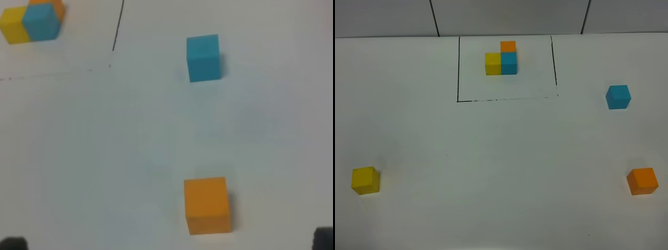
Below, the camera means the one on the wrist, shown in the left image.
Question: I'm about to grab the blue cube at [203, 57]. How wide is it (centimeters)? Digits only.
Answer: 4.0

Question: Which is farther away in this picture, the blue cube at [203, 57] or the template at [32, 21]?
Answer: template

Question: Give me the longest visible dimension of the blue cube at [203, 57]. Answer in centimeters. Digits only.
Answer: 5.6

